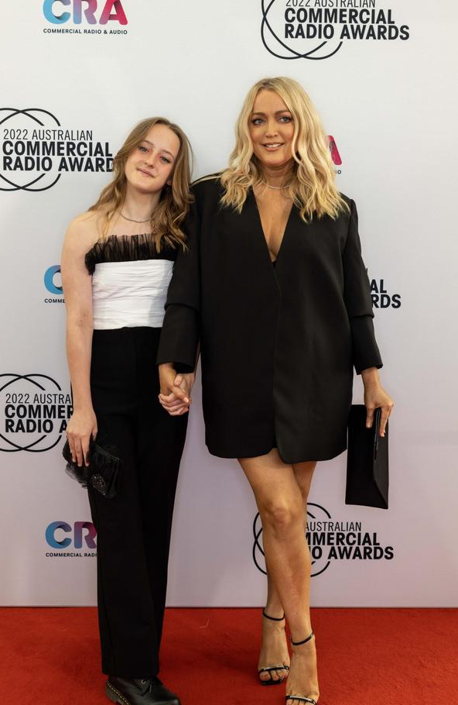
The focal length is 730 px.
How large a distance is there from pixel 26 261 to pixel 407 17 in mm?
1886

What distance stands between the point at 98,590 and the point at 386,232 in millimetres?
1854

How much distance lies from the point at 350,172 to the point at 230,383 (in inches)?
48.4

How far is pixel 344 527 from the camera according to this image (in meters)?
3.27

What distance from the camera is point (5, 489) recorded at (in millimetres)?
3199

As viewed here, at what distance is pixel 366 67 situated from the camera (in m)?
3.07

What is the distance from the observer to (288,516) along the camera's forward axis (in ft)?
7.90

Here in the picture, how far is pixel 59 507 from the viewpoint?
10.6 ft

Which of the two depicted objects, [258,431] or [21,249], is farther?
[21,249]

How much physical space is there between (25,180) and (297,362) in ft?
4.83

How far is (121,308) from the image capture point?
7.88ft

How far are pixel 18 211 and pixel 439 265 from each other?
1.80m

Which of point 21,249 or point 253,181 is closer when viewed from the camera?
point 253,181

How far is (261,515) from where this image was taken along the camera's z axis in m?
2.46

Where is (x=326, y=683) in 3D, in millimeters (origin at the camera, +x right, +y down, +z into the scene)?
(343, 1168, 2572)

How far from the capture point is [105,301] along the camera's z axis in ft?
7.90

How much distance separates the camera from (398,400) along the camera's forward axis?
3.21 m

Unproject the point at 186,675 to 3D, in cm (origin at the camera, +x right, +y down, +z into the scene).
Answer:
(-16, 116, 264)

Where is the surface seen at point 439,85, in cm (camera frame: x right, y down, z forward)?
(88, -112, 308)

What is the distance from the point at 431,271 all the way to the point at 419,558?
1281mm

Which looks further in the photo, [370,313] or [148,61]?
[148,61]
